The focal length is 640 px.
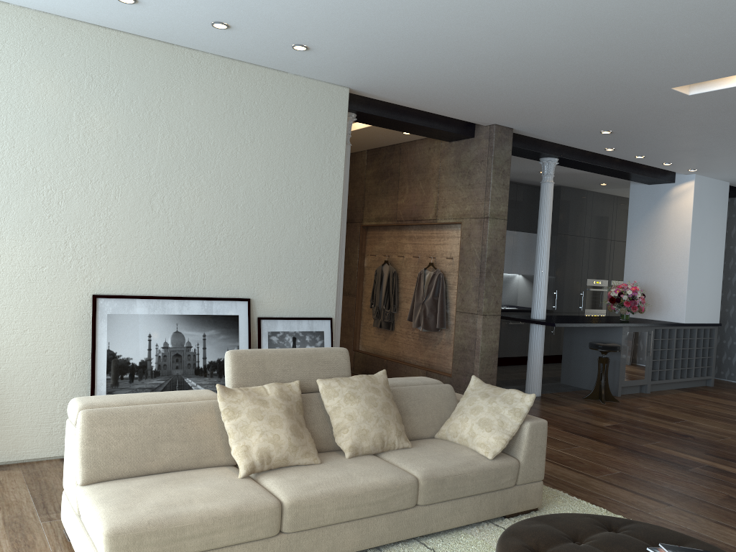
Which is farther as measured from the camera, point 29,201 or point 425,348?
point 425,348

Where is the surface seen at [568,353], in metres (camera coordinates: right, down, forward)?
(2.74, 1.07, 8.74)

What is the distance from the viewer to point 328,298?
554cm

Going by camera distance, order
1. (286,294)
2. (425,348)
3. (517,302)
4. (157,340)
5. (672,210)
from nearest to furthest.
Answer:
(157,340), (286,294), (425,348), (672,210), (517,302)

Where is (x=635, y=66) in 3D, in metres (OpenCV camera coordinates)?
(1.90, -1.49, 4.54)

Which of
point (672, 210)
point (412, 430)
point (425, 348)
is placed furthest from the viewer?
point (672, 210)

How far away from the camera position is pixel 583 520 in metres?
2.91

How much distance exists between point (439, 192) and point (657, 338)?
12.4 feet

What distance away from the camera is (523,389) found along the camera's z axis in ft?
26.7

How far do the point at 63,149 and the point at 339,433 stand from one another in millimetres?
2679

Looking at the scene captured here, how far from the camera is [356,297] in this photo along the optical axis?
8.57 m

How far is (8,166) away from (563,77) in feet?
13.1

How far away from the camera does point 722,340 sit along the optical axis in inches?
399

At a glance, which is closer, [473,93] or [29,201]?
[29,201]

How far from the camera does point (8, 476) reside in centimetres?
399

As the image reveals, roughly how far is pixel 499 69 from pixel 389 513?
329 cm

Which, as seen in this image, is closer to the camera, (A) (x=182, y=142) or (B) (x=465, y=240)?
(A) (x=182, y=142)

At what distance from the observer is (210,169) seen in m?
4.90

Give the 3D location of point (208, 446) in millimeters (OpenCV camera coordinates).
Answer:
(-810, 869, 3244)

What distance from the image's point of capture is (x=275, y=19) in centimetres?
409

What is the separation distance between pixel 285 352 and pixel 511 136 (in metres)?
4.07

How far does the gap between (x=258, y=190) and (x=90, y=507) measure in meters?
2.96

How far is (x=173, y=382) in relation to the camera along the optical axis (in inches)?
185
